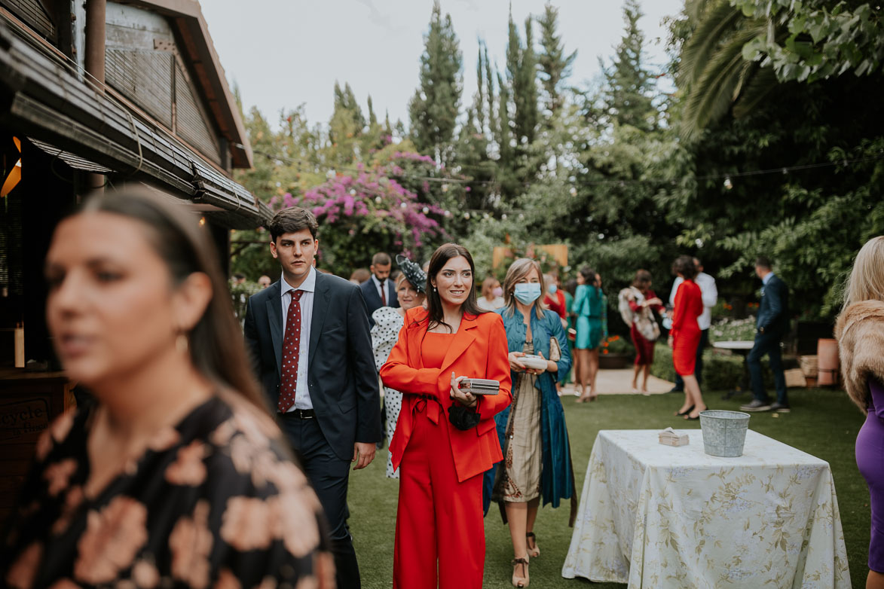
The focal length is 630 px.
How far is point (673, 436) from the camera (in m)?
3.55
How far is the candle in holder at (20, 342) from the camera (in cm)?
469.9
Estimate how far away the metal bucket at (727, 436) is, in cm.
326.4
